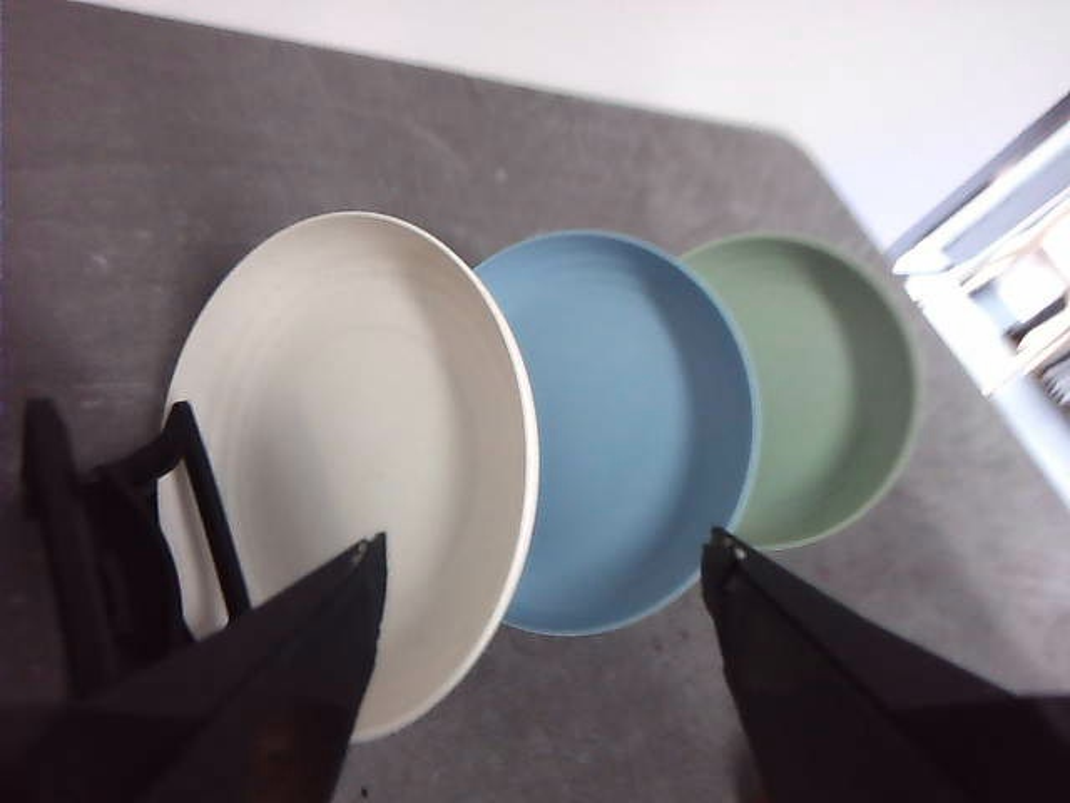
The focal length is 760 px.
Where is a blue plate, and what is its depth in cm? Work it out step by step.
Location: (627, 417)
Edges: (609, 235), (640, 618)
Span in pixels = √((640 - 609)² + (618 - 235)²) = 384 px
Actual span ≈ 18.6 cm
Depth = focal length × actual span / span in pixels = 760 × 18.6 / 384 = 36.8 cm
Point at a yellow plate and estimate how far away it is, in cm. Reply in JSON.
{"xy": [353, 445], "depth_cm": 32.0}
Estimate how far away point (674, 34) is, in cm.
78.5
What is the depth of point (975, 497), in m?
0.752
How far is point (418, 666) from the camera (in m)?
0.254
